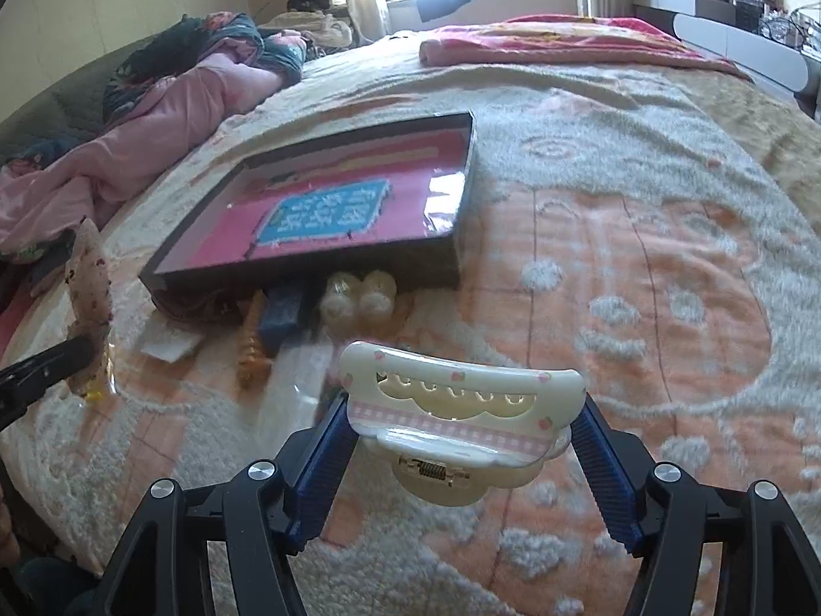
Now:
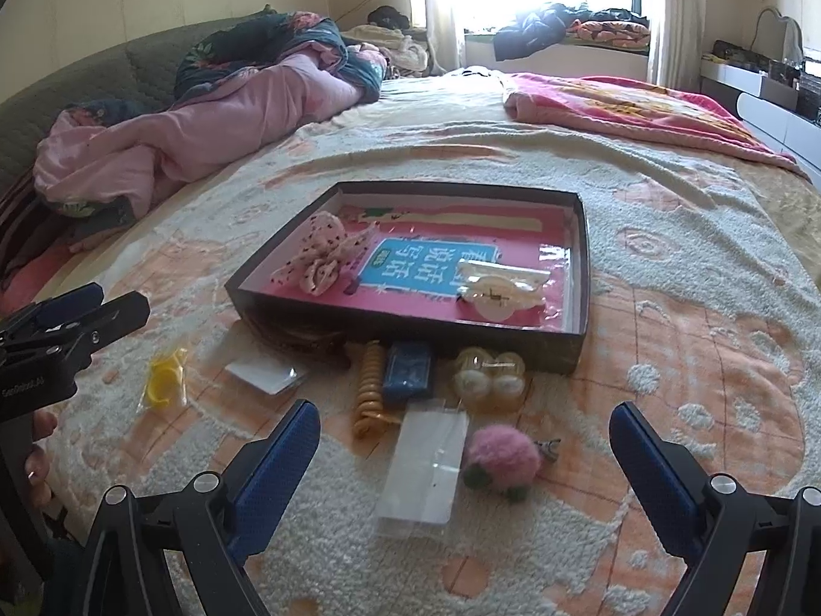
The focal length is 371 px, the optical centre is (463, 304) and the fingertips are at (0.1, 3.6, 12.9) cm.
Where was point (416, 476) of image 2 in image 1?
[278, 413]
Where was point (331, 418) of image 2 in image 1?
[220, 374]
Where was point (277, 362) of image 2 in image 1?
[181, 334]
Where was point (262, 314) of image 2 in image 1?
[172, 294]
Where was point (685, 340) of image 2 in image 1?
[598, 231]
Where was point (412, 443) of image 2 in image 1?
[280, 381]
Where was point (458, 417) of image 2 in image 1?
[324, 347]
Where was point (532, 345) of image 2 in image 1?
[402, 260]
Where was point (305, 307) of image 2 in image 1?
[198, 274]
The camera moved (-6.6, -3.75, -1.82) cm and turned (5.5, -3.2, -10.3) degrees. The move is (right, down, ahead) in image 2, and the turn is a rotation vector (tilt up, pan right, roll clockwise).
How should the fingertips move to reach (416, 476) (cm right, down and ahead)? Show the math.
Same point in image 1: (278, 413)
Lens distortion: too large to triangulate
Depth ≈ 17.7 cm
Right of the camera ≈ -2.4 cm
Down from the camera ≈ 9.0 cm
From the fingertips = (right, down, depth) - fingertips = (-2.4, 9.0, 17.7) - (0.1, 3.6, 12.9) = (-2.5, 5.4, 4.8) cm
Would closing now pinch that exact spot? no
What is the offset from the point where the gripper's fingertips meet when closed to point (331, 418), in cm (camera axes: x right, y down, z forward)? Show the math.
Same point in image 1: (220, 374)
Lens distortion: too large to triangulate
Depth ≈ 22.1 cm
Right of the camera ≈ -8.5 cm
Down from the camera ≈ 7.4 cm
From the fingertips = (right, down, depth) - fingertips = (-8.5, 7.4, 22.1) - (0.1, 3.6, 12.9) = (-8.6, 3.8, 9.2) cm
Would closing now pinch that exact spot? no
